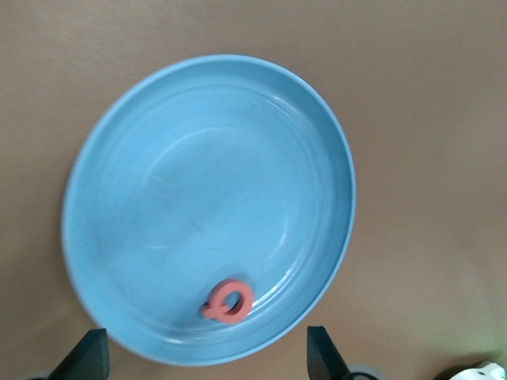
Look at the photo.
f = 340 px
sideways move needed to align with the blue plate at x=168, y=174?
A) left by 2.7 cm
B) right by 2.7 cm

A

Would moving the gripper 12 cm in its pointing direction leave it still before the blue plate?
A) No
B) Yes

A

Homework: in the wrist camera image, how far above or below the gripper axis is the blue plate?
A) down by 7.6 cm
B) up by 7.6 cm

B

